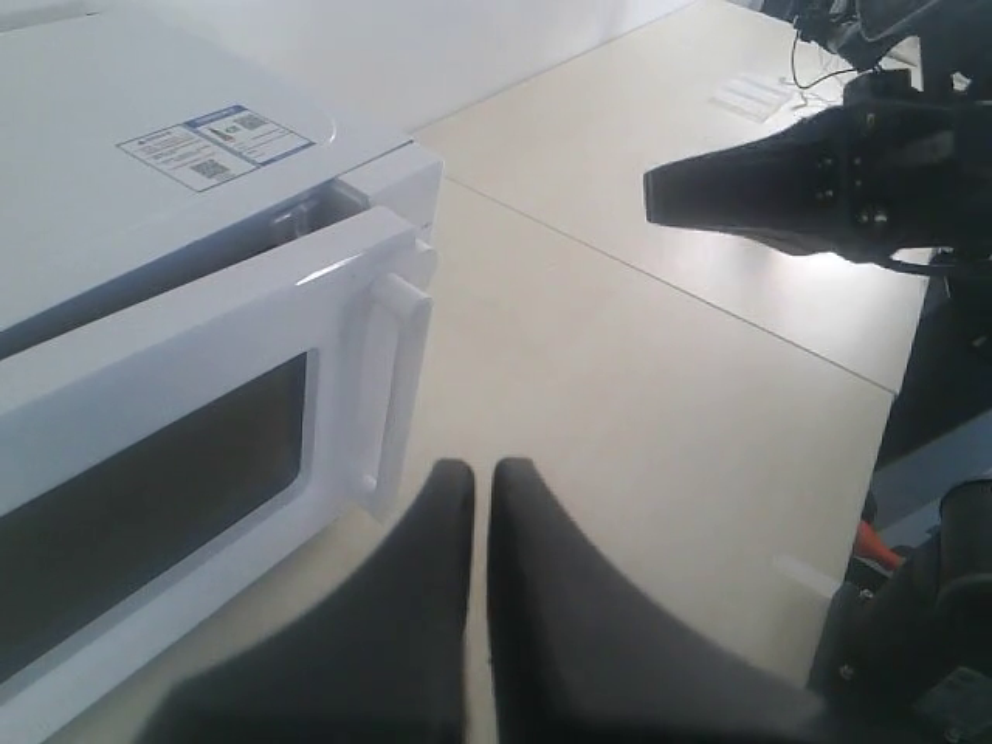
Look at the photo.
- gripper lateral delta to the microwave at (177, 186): left: 0.16m
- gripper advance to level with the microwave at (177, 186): 0.29m
